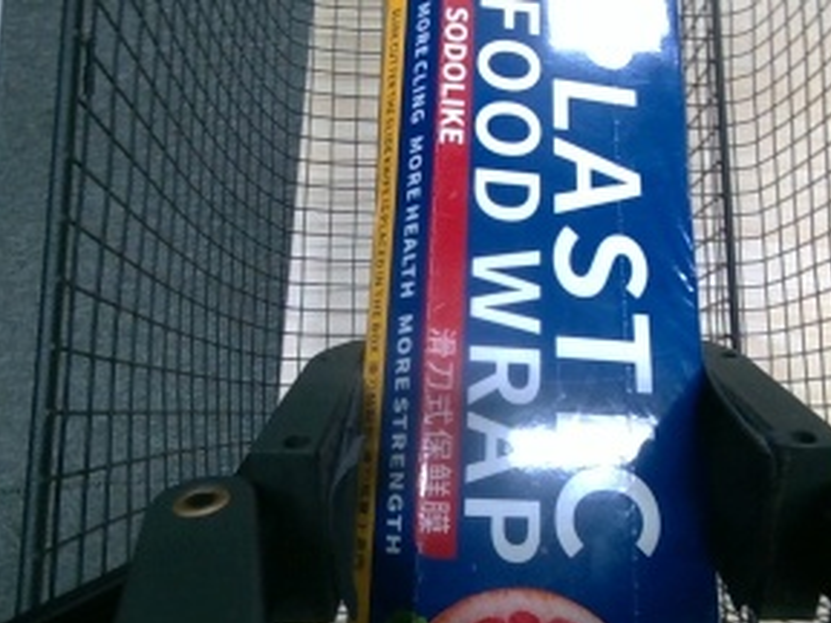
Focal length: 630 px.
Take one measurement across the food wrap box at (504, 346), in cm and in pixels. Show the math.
Actual span ≈ 4.8 cm
Edges: (367, 346), (699, 346)
Span in the image = 699 - 367 = 332 px
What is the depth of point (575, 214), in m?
0.094
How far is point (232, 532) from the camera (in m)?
0.063
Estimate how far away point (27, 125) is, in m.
1.018
